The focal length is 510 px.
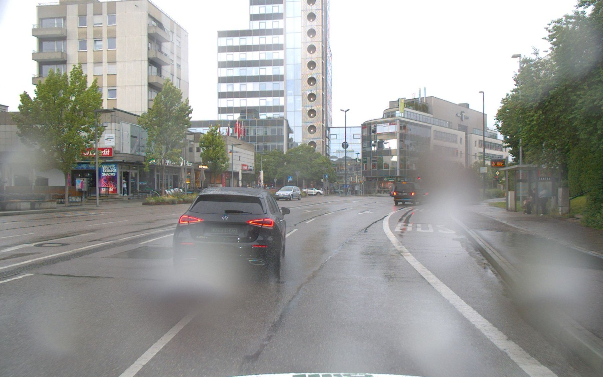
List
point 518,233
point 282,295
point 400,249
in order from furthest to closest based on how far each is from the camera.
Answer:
point 518,233 → point 400,249 → point 282,295

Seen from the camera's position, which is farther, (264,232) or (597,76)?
(597,76)

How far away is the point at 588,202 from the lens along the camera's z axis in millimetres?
19595

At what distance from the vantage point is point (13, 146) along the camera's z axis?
4844 centimetres

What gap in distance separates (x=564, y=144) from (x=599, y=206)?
4561 millimetres

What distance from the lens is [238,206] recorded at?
24.7 ft

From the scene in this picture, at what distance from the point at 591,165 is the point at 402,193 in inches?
1015

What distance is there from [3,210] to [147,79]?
128ft

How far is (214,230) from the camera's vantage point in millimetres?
7456

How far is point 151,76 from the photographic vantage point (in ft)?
210

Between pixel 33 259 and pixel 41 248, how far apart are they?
6.85ft

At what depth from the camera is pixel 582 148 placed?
18.6m

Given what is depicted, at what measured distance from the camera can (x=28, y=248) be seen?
11519mm

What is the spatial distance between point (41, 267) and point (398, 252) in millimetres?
7702

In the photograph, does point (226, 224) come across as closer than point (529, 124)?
Yes

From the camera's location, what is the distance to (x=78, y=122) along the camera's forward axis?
33.3 meters

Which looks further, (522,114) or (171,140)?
(171,140)

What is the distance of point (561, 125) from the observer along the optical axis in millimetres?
19053

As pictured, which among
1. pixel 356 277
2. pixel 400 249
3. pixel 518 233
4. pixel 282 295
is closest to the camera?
pixel 282 295

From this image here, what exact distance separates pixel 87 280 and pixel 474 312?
562 centimetres

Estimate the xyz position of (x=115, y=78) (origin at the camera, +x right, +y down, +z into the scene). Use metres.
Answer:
(-24.28, -12.91, 64.41)

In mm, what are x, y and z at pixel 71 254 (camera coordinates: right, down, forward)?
(-4846, 1365, 10449)

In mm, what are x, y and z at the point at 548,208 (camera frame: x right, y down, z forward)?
(12432, 1145, 26061)
